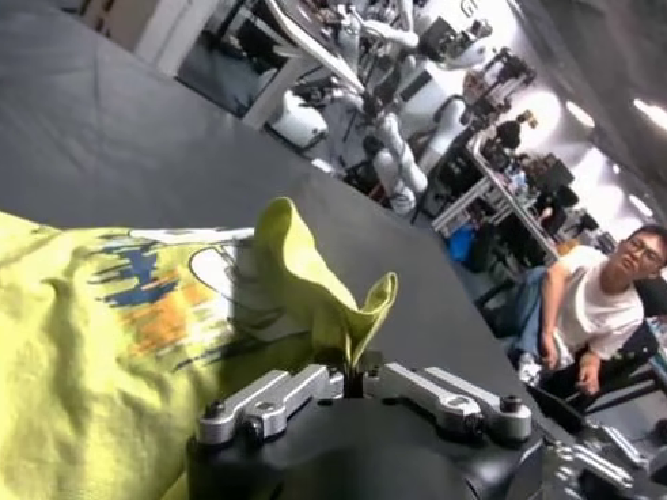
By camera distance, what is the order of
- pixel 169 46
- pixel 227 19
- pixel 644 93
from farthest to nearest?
pixel 644 93
pixel 227 19
pixel 169 46

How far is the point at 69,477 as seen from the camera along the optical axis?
0.187 m

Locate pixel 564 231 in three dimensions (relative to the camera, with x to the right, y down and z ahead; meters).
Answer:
(2.139, -0.170, 4.126)

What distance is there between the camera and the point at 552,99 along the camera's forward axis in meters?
6.096

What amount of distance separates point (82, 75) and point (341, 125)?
386.4 cm

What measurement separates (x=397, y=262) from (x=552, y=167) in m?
4.573

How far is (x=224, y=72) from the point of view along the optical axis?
10.009 ft

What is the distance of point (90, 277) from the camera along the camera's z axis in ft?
0.806

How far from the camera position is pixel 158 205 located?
1.201ft

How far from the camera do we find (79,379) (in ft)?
0.682

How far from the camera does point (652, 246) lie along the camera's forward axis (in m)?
1.623

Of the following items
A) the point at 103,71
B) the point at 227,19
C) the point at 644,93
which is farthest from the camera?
the point at 644,93

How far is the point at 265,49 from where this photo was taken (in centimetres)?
371.0

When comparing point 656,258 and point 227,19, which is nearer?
point 656,258

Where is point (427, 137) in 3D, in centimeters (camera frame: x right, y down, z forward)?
(43.2, -51.6, 206.1)

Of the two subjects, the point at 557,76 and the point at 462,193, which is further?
the point at 557,76

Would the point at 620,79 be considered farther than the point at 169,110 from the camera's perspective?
Yes

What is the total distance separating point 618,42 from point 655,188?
1957mm

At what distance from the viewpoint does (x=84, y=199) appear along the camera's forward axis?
0.314 metres

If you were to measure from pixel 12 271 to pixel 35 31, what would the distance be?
0.302m

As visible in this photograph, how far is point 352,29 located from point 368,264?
2338mm

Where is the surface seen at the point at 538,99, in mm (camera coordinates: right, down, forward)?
(2827, -2067, 6138)

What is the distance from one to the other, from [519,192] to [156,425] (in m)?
4.440
